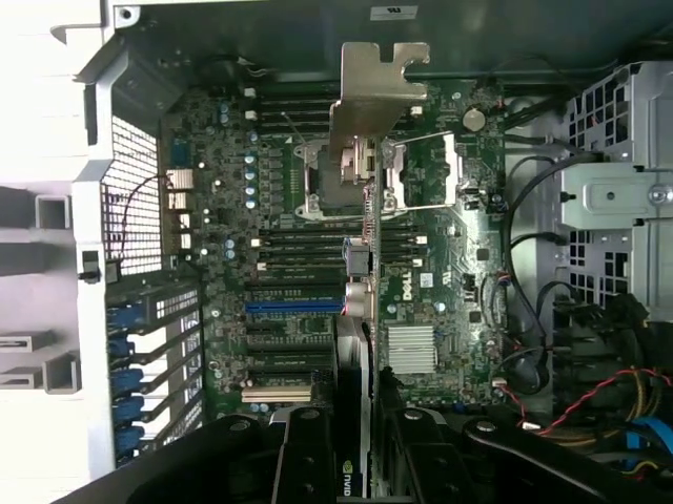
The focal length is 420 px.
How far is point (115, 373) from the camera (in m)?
0.269
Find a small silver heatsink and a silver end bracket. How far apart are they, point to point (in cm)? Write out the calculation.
Small silver heatsink: at (408, 347), depth ≈ 38.2 cm
Silver end bracket: at (381, 89), depth ≈ 11.2 cm
Gap in the image plane ≈ 14.0 cm
Depth gap = 38.2 - 11.2 = 27.0 cm
Distance = √(gap in the image plane² + depth gap²) = √(14.0² + 27.0²) = 30.4 cm
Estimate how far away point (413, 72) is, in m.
0.366
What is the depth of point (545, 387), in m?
0.375
